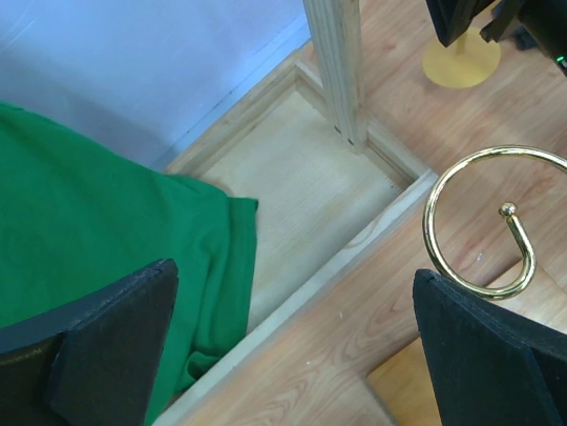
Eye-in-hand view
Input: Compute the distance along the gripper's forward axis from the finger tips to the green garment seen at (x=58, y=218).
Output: 127 mm.
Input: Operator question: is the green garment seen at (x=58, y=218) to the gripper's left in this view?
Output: Yes.
